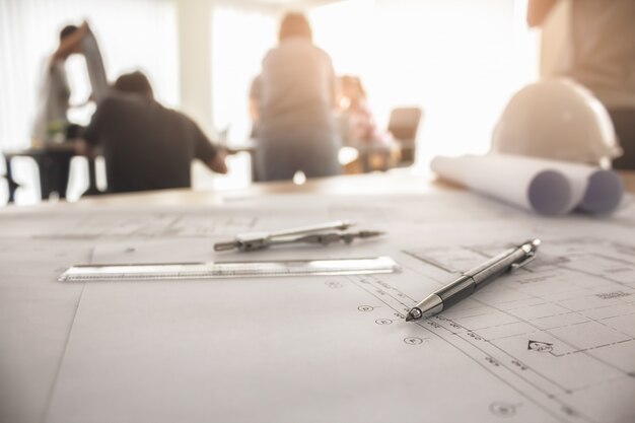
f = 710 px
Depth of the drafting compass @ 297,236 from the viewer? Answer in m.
0.746 m
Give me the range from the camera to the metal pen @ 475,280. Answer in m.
0.589 m
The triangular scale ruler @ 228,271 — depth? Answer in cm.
64.1 cm
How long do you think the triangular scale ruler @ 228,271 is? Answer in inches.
12.1 in
